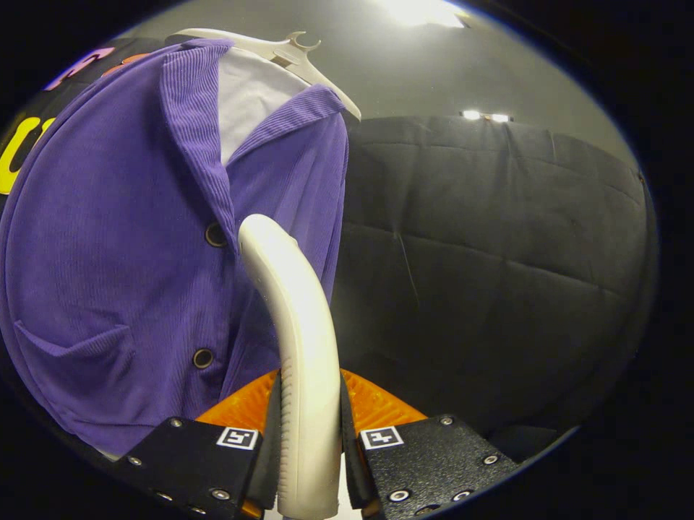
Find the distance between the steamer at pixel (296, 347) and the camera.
10.9 centimetres

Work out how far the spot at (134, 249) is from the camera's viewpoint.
11.4 centimetres

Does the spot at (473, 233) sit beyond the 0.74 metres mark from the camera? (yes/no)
No

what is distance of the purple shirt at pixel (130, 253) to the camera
11.1 centimetres

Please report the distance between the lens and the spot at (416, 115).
78.6 centimetres

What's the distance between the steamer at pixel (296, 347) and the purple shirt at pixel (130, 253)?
13.4 centimetres

